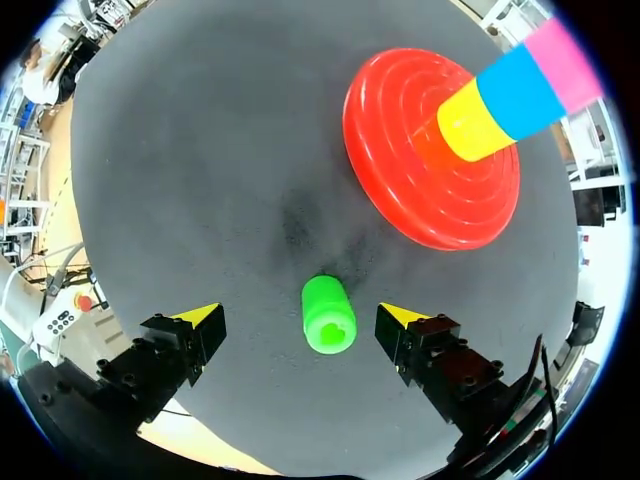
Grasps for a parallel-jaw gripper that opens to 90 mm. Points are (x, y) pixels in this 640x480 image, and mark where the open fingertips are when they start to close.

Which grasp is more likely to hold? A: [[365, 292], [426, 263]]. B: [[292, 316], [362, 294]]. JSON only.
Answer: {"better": "B", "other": "misses"}

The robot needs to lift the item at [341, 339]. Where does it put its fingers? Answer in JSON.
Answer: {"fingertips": [[285, 312], [367, 296]]}

